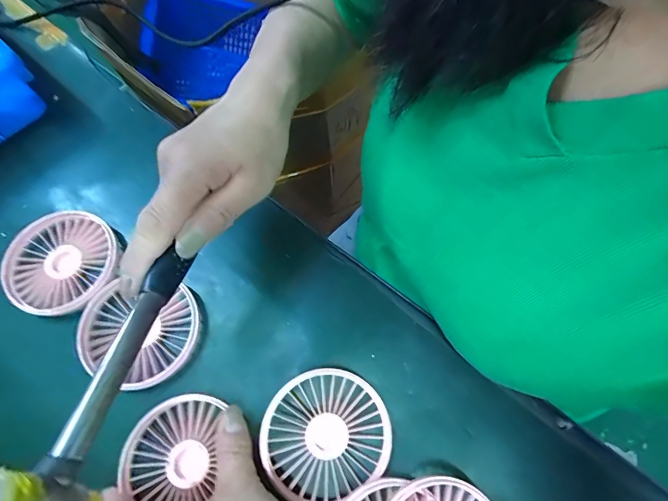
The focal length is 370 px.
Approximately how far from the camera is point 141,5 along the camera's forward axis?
27.66 inches

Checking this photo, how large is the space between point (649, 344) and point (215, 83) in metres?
0.90

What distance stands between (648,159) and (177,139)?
229mm

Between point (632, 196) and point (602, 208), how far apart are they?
11 millimetres

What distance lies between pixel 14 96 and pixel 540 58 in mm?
422

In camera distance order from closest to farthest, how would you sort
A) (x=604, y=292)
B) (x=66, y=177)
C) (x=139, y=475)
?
(x=604, y=292) < (x=139, y=475) < (x=66, y=177)

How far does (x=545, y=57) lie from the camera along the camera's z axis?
0.16 m

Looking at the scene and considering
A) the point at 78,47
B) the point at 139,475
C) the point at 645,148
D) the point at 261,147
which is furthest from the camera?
the point at 78,47

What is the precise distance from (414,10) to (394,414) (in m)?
0.25

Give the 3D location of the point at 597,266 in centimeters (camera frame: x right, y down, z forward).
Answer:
(11.6, 0.7, 15.8)

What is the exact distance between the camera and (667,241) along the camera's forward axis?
5.30 inches

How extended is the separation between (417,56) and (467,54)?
0.082 ft

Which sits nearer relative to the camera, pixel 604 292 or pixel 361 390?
pixel 604 292

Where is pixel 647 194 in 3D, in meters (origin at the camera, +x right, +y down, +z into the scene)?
(0.120, -0.021, 0.137)

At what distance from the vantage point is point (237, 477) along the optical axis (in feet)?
0.72

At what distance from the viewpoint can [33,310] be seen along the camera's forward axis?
0.971ft

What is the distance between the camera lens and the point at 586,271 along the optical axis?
0.534 ft

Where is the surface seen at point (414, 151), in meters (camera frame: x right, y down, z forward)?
(0.050, -0.061, 0.226)

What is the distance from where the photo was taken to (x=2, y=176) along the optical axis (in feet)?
1.16

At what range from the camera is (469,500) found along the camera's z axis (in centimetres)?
23.2

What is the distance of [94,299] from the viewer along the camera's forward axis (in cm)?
29.2

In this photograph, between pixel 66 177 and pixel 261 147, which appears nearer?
pixel 261 147
